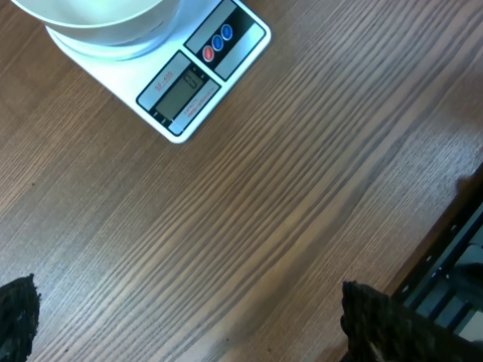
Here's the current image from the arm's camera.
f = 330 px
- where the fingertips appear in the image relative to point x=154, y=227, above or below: below
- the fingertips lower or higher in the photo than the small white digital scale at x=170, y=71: lower
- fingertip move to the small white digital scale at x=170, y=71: 3 centimetres to the left / 3 centimetres up / 26 centimetres forward
